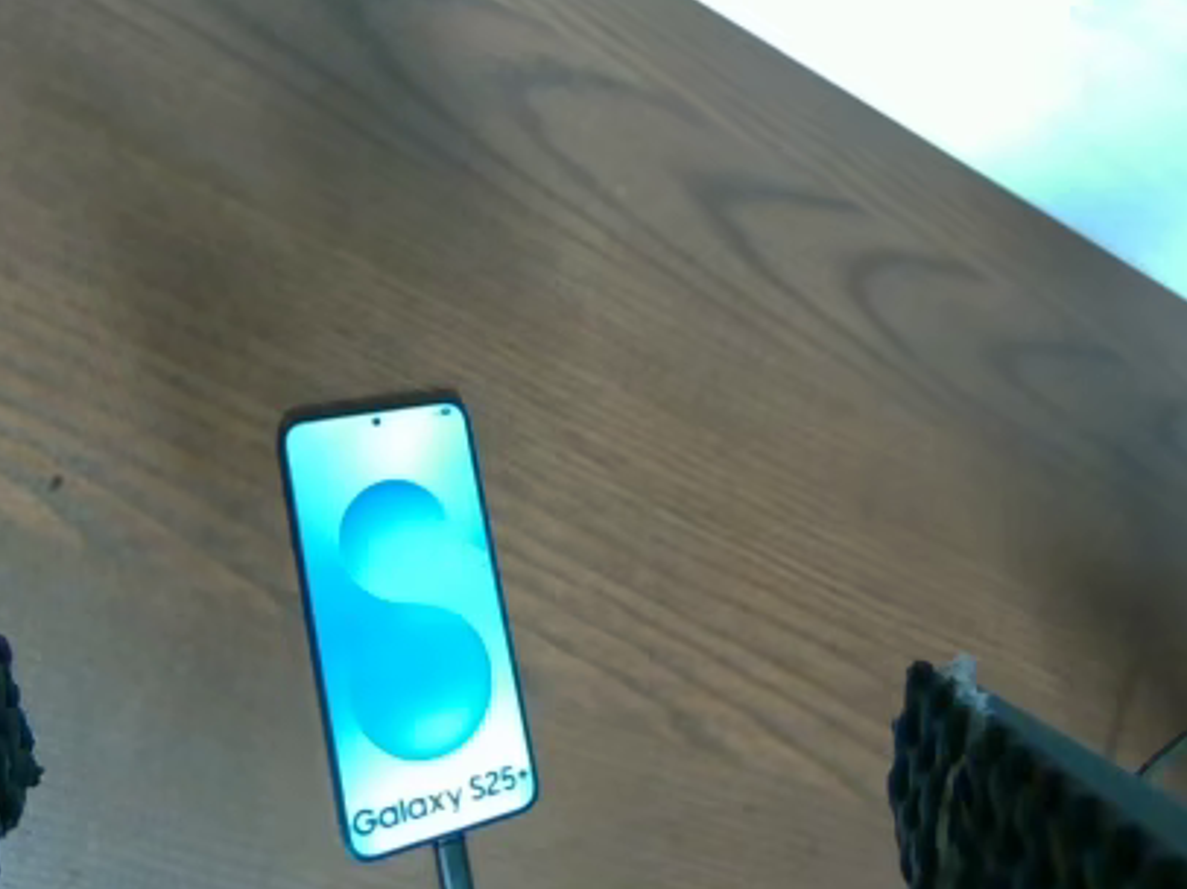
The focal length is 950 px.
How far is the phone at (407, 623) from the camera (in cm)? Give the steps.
True span ≈ 15.8 cm
Edges: (371, 402), (443, 835)
Span in pixels = sqrt((443 - 371)^2 + (835 - 402)^2) = 439 px
Depth = focal length * true span / span in pixels = 950 * 15.8 / 439 = 34.2 cm
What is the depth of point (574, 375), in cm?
40.8
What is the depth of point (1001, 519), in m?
0.489
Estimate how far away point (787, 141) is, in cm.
48.7
